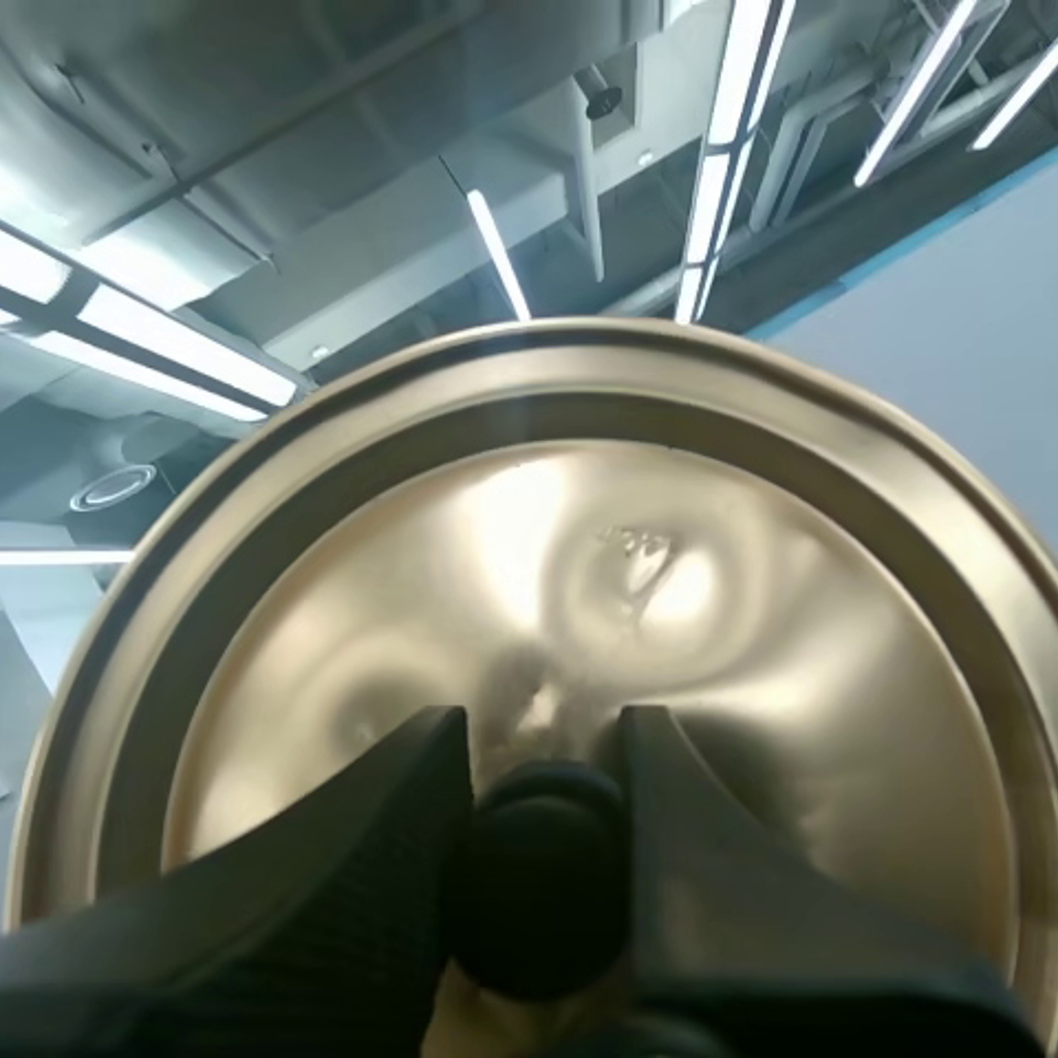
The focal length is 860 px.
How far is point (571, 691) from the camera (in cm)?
13.8
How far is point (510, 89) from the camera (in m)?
2.251
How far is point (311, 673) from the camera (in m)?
0.140
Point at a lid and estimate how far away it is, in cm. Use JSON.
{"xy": [799, 640], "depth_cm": 13.8}
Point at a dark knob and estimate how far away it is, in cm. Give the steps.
Location: (538, 882)
Opposite edges: (535, 763), (535, 999)
Apparent span = 999 - 763 = 236 px
Real span ~ 3.0 cm
Distance from the camera = focal length * real span / apparent span = 860 * 3.0 / 236 = 10.9 cm
